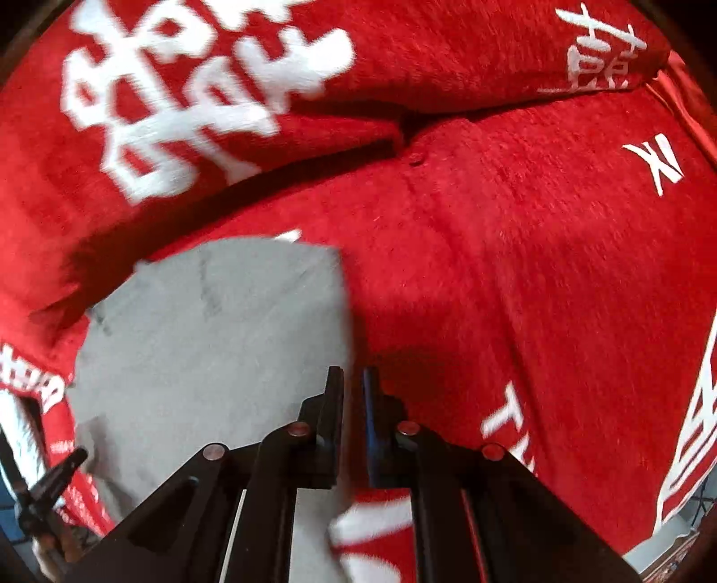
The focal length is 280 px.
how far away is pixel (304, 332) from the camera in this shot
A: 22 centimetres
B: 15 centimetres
B
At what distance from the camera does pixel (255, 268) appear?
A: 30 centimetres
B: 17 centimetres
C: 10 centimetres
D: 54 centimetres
B
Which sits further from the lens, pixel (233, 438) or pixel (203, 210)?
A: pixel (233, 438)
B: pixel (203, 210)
B
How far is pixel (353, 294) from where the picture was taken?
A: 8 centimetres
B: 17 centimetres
B
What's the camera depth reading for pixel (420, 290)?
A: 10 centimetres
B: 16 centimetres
B
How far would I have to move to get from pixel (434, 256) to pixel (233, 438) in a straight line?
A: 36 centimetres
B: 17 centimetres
B
